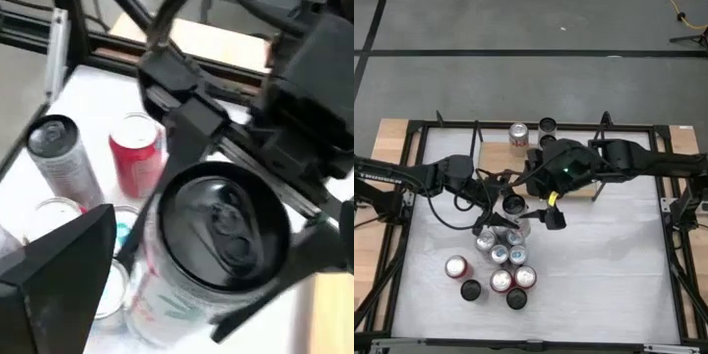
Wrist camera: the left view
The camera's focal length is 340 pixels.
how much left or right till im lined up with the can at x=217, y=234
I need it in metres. The left/right gap between the gripper fingers and the can at x=217, y=234 measures 0.002 m to the left.
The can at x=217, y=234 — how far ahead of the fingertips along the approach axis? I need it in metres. In the gripper's forward direction, the gap from the tips to the can at x=217, y=234 measures 0.011 m.
